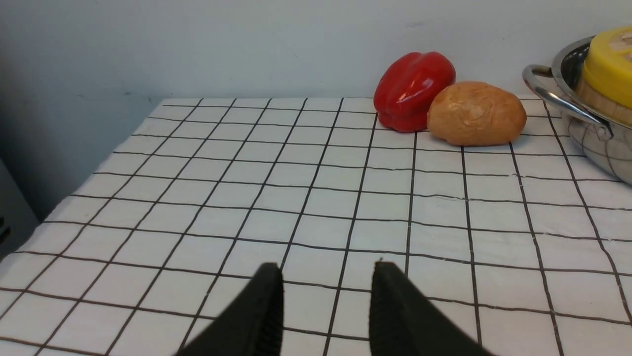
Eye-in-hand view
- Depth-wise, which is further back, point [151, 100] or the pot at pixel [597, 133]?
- My answer is point [151, 100].
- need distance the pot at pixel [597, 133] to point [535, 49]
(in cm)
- About 18.5 centimetres apart.
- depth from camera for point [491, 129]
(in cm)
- That's 42.9 centimetres.
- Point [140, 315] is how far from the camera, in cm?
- It's 30.5 centimetres away.
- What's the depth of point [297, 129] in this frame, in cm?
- I'd estimate 51.0 centimetres.
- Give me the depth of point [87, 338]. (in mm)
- Roughly 291 millimetres from the viewpoint.
